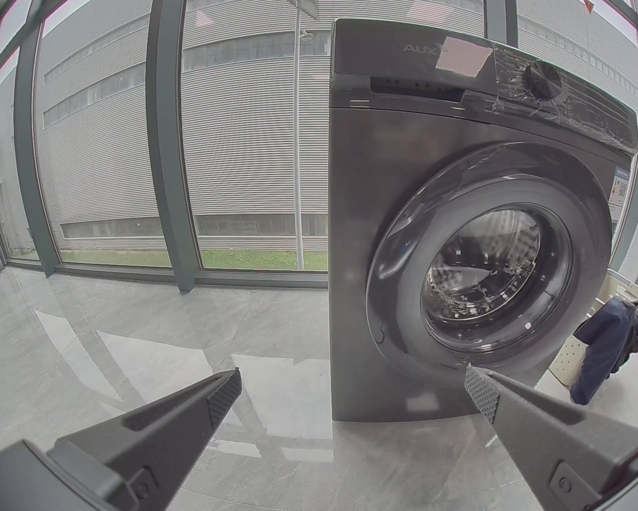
Say which is nearer to the lens: the spot at pixel (381, 349) or the spot at pixel (199, 207).
(1) the spot at pixel (381, 349)
(2) the spot at pixel (199, 207)
1
Work out how far the spot at pixel (443, 99) is from the camera's viewpoint.
(1) 39.5 centimetres
(2) 24.1 centimetres
2
I'd like to know which is nearer the camera: the spot at pixel (149, 275) or the spot at pixel (305, 347).
(1) the spot at pixel (149, 275)
(2) the spot at pixel (305, 347)
2
If you measured straight from the spot at pixel (305, 347) to the spot at pixel (443, 99) with a ruler, what would you get?
(1) 212.8 centimetres
(2) 83.2 centimetres
(3) 133.0 centimetres
(4) 340.3 centimetres
2
which one is more distant the spot at pixel (547, 200) or the spot at pixel (152, 157)
(1) the spot at pixel (547, 200)
(2) the spot at pixel (152, 157)
2
Judging from the image, how far is the spot at pixel (199, 207) from the spot at pixel (152, 157)?
(1) 33.4 centimetres
(2) 9.3 centimetres
(3) 17.7 centimetres
1
How far is the spot at pixel (547, 200) to the spot at pixel (149, 275)?
(1) 169.4 centimetres
(2) 326.8 centimetres
1
